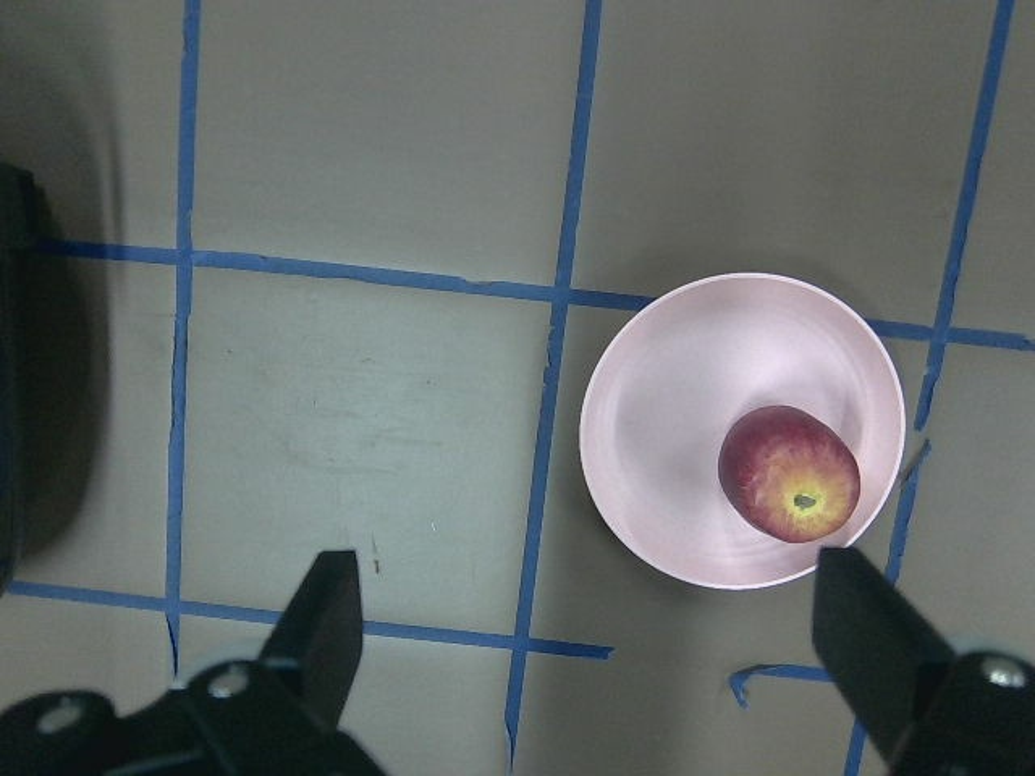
- For a close-range photo scan at the same distance, which of the plate near (665, 403) or the apple near (788, 472) would take fewer shots to cover completely?
- The apple
- If someone claimed the plate near (665, 403) is smaller than the apple near (788, 472), would they be in error?
- Yes
